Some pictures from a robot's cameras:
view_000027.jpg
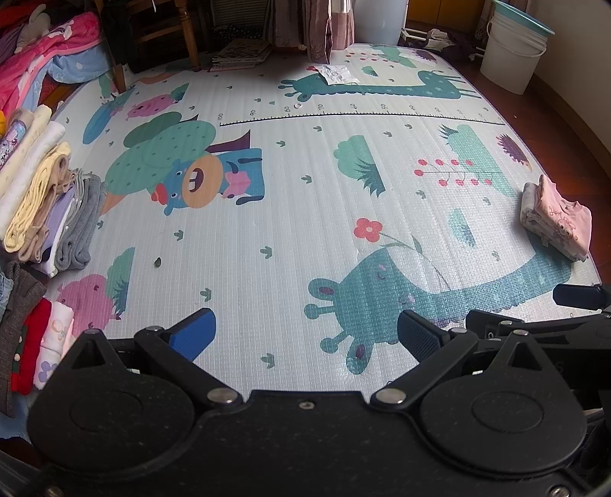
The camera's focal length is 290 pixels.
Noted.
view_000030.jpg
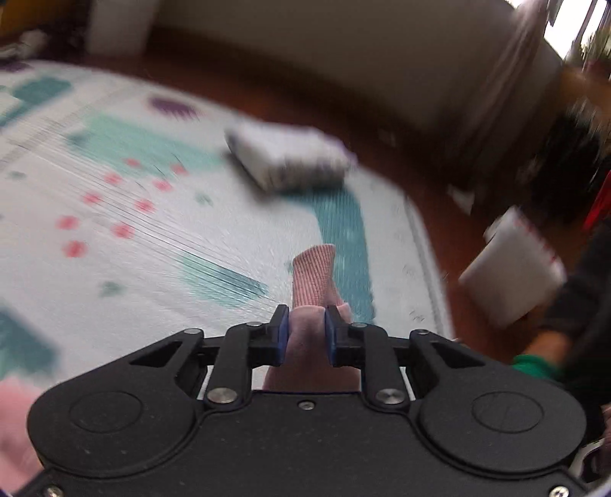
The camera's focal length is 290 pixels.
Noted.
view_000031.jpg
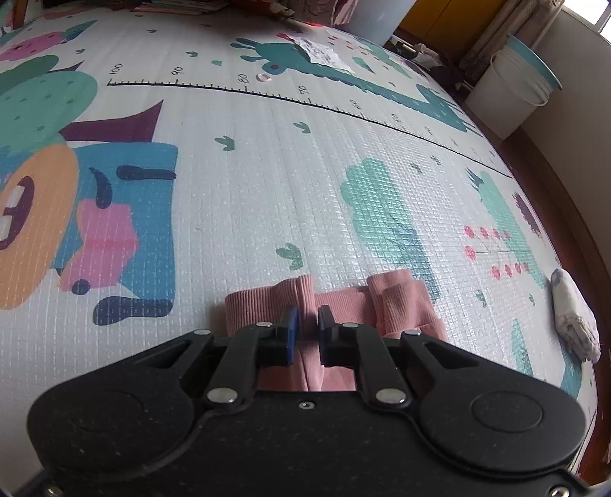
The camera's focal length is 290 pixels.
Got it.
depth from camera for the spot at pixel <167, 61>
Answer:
32 cm
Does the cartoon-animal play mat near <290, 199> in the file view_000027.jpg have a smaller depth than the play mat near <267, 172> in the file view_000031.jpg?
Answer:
No
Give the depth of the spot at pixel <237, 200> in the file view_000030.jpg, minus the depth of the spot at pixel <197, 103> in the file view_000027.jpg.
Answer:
-41 cm
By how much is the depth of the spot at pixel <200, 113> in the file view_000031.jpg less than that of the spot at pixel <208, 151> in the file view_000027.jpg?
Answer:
39 cm
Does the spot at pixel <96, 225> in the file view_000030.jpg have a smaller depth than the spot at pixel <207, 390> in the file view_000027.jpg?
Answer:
No
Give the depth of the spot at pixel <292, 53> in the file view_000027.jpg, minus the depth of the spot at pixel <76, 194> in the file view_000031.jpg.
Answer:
84 cm
